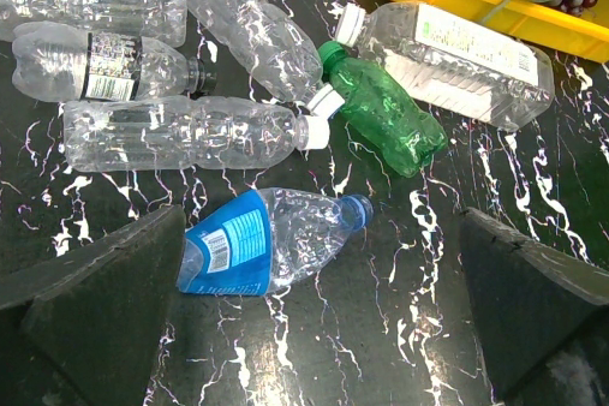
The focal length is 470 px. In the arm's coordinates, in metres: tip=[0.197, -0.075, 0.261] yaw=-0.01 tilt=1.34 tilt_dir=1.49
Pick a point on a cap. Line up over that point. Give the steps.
Cap: at (353, 16)
Where the gripper would land: (221, 317)
Error right in the picture ≈ 0.093 m
Error up in the picture ≈ 0.284 m
Picture right, in the arm's axes = (cos(yaw), sin(yaw)) = (cos(-0.01), sin(-0.01)) = (1.000, -0.010)
Picture up, in the arm's axes = (-sin(yaw), cos(yaw)) = (0.010, 1.000)
Move = error right · picture right + error up · picture up = 0.093 · (1.000, -0.010) + 0.284 · (0.010, 1.000) = (0.096, 0.283) m
Target = tip + move = (0.197, -0.075) + (0.096, 0.283) = (0.293, 0.208) m
Distance to move = √(0.096² + 0.283²) = 0.299 m
Already lined up (within 0.02 m)? 0.299 ≥ 0.02, so no
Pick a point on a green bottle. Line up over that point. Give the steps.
Green bottle: at (380, 109)
Where the gripper would land: (221, 317)
Error right in the picture ≈ 0.122 m
Error up in the picture ≈ 0.186 m
Picture right, in the arm's axes = (cos(yaw), sin(yaw)) = (cos(-0.01), sin(-0.01)) = (1.000, -0.010)
Picture up, in the arm's axes = (-sin(yaw), cos(yaw)) = (0.010, 1.000)
Move = error right · picture right + error up · picture up = 0.122 · (1.000, -0.010) + 0.186 · (0.010, 1.000) = (0.124, 0.185) m
Target = tip + move = (0.197, -0.075) + (0.124, 0.185) = (0.321, 0.110) m
Distance to move = √(0.124² + 0.185²) = 0.223 m
Already lined up (within 0.02 m)? 0.223 ≥ 0.02, so no
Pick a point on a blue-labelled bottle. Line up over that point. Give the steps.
Blue-labelled bottle: at (273, 236)
Where the gripper would land: (221, 317)
Error right in the picture ≈ 0.027 m
Error up in the picture ≈ 0.054 m
Picture right, in the arm's axes = (cos(yaw), sin(yaw)) = (cos(-0.01), sin(-0.01)) = (1.000, -0.010)
Picture up, in the arm's axes = (-sin(yaw), cos(yaw)) = (0.010, 1.000)
Move = error right · picture right + error up · picture up = 0.027 · (1.000, -0.010) + 0.054 · (0.010, 1.000) = (0.028, 0.054) m
Target = tip + move = (0.197, -0.075) + (0.028, 0.054) = (0.225, -0.021) m
Distance to move = √(0.028² + 0.054²) = 0.061 m
Already lined up (within 0.02 m)? 0.061 ≥ 0.02, so no
